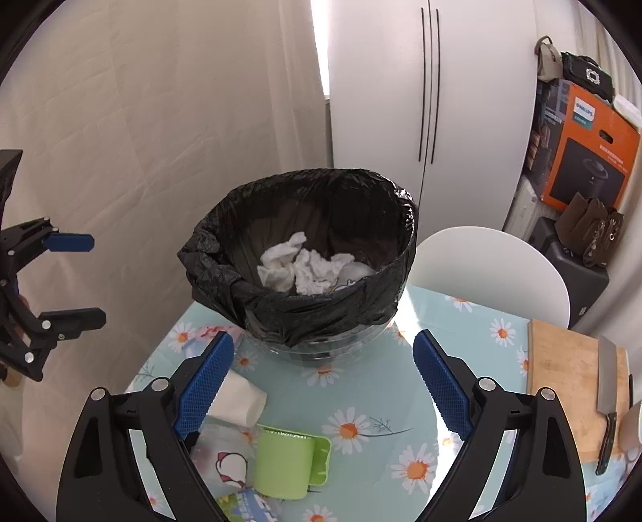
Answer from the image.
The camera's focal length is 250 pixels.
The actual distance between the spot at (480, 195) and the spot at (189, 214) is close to 1.242 m.
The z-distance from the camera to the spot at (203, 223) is 0.256 m.
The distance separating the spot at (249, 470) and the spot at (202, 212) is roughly 0.620 m.
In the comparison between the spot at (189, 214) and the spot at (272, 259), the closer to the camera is the spot at (272, 259).
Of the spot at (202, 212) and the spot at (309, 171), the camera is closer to the spot at (309, 171).
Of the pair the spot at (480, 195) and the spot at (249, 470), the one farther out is the spot at (480, 195).
